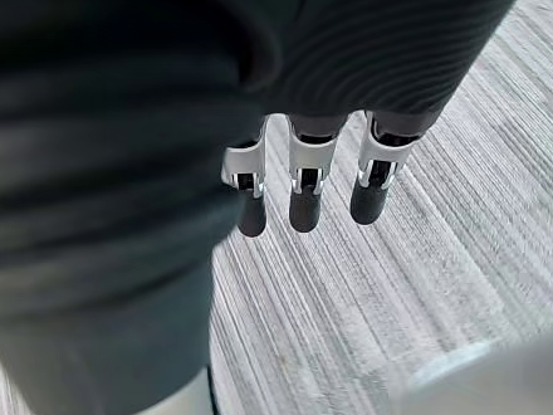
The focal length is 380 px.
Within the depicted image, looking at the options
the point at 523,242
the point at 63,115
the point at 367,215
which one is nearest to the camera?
the point at 63,115

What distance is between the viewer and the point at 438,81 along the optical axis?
0.285 ft

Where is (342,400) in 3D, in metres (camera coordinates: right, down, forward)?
(0.091, 0.264, 0.489)

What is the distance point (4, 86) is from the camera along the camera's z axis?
42mm

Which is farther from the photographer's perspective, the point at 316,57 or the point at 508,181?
the point at 508,181

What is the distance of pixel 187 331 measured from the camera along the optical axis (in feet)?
0.196

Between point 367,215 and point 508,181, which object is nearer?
point 367,215

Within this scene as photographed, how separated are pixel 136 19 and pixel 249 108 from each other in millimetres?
21

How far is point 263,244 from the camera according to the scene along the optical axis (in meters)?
0.620

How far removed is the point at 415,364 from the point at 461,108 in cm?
37.7

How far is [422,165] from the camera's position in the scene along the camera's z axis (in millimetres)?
573

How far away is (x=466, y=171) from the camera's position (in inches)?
21.52

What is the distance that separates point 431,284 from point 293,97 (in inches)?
19.15

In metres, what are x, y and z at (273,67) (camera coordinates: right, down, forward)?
(0.000, -0.023, 0.066)

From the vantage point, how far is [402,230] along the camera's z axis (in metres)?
0.546

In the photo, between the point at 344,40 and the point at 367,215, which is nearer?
the point at 344,40

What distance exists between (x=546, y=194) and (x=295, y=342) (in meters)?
0.391

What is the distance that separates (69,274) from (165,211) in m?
0.014

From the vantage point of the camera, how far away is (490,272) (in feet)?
1.602

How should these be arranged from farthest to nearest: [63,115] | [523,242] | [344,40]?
[523,242] > [344,40] > [63,115]

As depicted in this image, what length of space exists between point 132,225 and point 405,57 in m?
0.059

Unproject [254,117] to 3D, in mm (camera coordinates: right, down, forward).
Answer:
(-4, -15, 65)

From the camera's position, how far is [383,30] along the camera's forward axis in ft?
0.225
